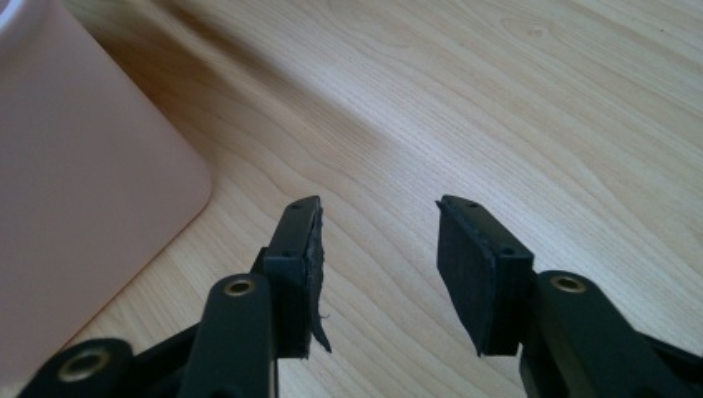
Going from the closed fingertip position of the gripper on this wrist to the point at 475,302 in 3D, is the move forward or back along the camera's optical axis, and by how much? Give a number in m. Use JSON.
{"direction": "back", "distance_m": 0.033}

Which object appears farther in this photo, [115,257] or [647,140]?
[647,140]

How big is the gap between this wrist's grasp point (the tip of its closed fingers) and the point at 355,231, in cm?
8.3

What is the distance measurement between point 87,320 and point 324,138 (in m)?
0.159

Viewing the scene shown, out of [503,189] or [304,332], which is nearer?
[304,332]

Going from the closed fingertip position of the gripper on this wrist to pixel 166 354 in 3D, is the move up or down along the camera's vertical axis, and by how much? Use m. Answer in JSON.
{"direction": "down", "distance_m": 0.021}

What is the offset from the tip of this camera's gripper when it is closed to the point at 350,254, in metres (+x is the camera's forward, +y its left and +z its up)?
(0.077, 0.009, -0.023)

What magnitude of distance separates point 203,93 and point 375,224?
0.481 feet

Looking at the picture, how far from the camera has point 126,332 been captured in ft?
0.601

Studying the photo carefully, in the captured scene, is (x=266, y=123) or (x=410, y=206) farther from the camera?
(x=266, y=123)

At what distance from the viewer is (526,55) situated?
0.229 metres

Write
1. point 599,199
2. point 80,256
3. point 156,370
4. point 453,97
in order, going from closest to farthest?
point 156,370, point 80,256, point 599,199, point 453,97

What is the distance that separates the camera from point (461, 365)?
0.165 m

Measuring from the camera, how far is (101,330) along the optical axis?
0.607 ft

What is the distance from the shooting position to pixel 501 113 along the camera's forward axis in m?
0.214

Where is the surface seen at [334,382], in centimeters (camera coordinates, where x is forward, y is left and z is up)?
(16.7, 0.8, -8.5)

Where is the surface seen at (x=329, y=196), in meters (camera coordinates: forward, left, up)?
(0.203, 0.012, 0.001)

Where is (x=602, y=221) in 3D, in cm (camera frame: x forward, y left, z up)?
(18.5, -13.0, -1.2)

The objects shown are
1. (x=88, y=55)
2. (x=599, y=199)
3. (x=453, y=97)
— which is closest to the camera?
(x=88, y=55)

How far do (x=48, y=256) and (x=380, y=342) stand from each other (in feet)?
0.476

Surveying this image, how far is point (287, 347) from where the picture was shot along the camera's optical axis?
76 mm

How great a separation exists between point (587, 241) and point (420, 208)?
0.281 ft

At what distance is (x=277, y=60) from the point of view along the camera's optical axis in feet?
0.802

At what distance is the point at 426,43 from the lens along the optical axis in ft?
0.785

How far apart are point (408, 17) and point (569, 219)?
16.8 centimetres

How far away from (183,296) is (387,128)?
14.7cm

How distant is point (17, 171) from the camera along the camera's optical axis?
0.374ft
